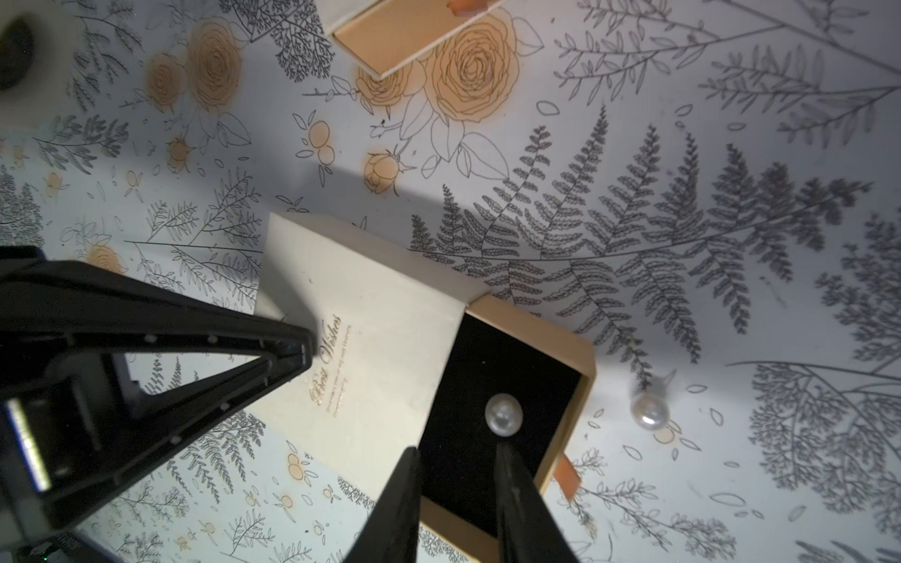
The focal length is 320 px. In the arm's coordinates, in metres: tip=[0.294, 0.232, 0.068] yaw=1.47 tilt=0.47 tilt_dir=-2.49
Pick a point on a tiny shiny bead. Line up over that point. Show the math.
Tiny shiny bead: pixel (502, 409)
Going straight down, the gripper lands at: (478, 420)
Error right in the picture ≈ 0.009 m
Error up in the picture ≈ 0.008 m
Picture right, in the arm's axes = (cos(yaw), sin(yaw)) = (cos(1.47), sin(1.47)) = (0.101, 0.995)
Picture up, in the arm's axes = (-sin(yaw), cos(yaw)) = (-0.995, 0.101)
Move = error right * picture right + error up * picture up = 0.009 * (0.101, 0.995) + 0.008 * (-0.995, 0.101) = (-0.007, 0.010) m
New position = tip + move = (0.294, 0.232) + (-0.007, 0.010) = (0.287, 0.242) m
Distance to move = sqrt((-0.007)^2 + 0.010^2) = 0.012 m
Lined up before moving (within 0.02 m)? 0.012 < 0.02, so yes
